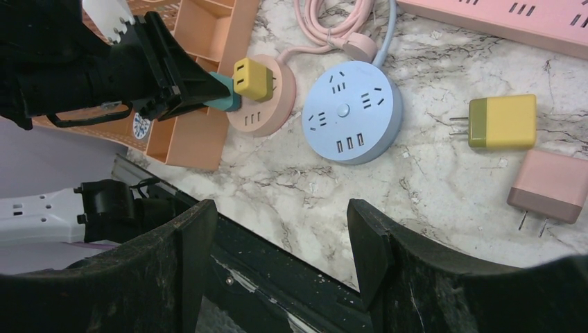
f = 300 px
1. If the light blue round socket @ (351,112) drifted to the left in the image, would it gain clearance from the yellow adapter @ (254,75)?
no
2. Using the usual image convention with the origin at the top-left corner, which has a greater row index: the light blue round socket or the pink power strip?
the light blue round socket
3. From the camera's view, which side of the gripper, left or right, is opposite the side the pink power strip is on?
left
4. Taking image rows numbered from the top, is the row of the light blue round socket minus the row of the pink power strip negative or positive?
positive
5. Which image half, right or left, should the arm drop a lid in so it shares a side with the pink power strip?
right
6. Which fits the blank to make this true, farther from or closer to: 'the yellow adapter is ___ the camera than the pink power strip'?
farther from
